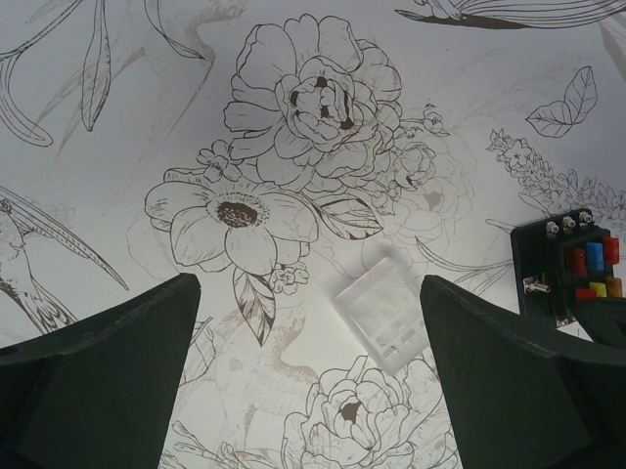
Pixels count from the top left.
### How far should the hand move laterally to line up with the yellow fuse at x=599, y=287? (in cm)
Around 20.8 centimetres to the right.

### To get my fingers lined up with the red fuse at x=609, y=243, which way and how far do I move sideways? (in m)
Should be 0.214 metres to the right.

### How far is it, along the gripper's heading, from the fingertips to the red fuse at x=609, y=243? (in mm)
Close to 83 millimetres.

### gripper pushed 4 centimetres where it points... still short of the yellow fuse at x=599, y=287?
yes

